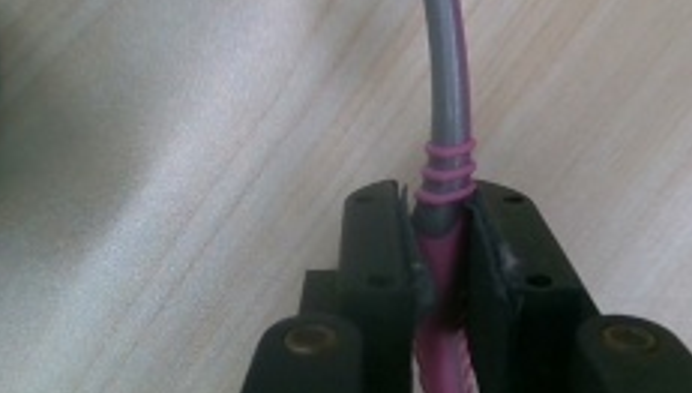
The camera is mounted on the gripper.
Question: I want the one farther from the camera, point (316,22) or the toothbrush @ (447,142).
Answer: point (316,22)

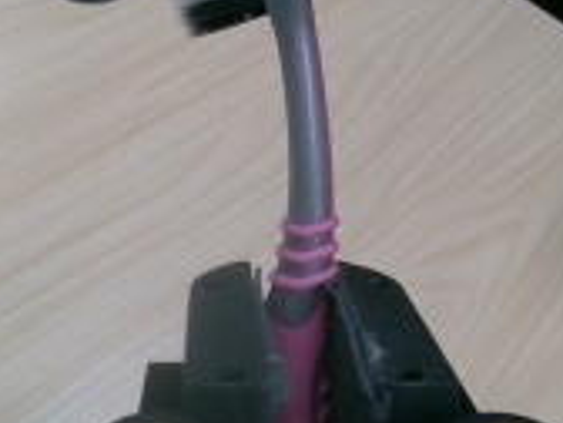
Question: I want the one farther from the camera, the toothbrush @ (306,129) or point (45,149).
Answer: point (45,149)

